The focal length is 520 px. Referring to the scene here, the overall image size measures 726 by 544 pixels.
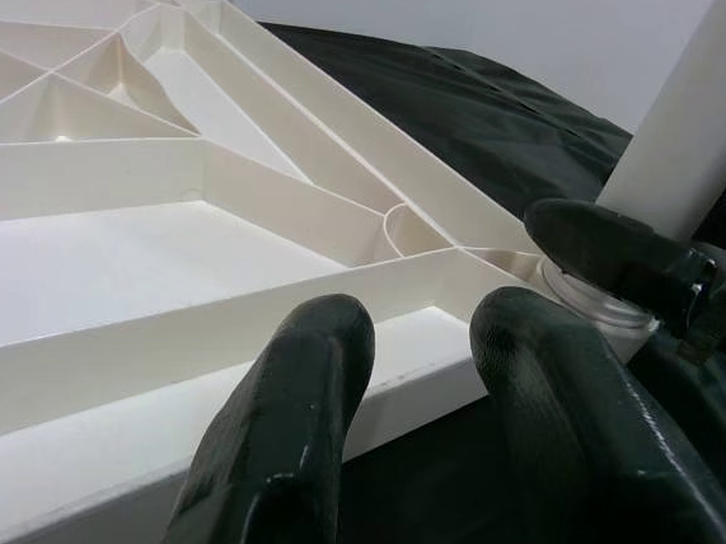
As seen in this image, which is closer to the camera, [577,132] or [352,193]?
[352,193]

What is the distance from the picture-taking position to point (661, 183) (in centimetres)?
17.0

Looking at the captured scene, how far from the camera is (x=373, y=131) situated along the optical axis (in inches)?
9.75

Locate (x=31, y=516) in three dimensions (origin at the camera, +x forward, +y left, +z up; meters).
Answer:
(0.093, 0.058, -0.043)

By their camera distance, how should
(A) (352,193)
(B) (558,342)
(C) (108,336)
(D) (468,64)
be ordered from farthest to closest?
(D) (468,64) > (A) (352,193) > (C) (108,336) > (B) (558,342)

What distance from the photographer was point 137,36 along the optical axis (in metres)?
0.295

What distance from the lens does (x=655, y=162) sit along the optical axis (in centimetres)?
17.0

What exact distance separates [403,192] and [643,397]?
18.2 centimetres

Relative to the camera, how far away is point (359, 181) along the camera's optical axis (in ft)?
0.782

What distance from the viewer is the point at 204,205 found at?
0.253 meters

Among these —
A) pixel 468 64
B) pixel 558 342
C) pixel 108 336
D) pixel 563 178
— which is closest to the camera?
pixel 558 342

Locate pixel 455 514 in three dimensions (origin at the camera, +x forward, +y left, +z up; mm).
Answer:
(150, -27, -71)

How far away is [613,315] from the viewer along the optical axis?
182mm

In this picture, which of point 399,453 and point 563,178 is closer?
point 399,453

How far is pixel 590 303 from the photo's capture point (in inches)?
7.28

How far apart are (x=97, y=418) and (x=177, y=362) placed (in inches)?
0.88

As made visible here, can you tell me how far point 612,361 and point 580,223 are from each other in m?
0.124

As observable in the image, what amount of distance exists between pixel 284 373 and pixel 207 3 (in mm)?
358

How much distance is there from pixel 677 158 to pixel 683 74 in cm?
2.6

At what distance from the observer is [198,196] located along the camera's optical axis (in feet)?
0.834

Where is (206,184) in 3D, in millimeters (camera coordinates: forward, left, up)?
(254, 75, 42)

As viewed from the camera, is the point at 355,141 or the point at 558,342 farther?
the point at 355,141

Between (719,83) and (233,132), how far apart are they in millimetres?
209
